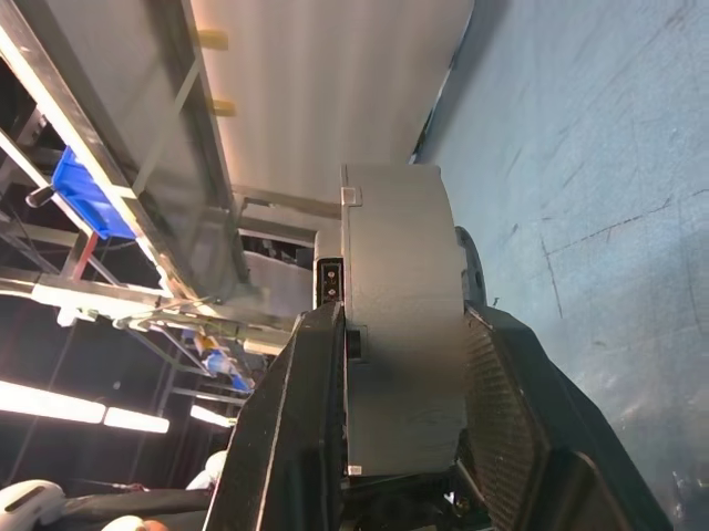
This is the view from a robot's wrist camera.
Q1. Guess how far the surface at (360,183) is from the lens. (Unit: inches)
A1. 4.3

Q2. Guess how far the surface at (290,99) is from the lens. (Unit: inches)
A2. 32.3

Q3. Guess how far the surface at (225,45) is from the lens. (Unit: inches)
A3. 29.1

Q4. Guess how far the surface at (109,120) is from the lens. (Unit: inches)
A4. 19.1

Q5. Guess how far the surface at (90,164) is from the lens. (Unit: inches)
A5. 20.2

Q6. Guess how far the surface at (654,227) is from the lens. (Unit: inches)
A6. 7.1

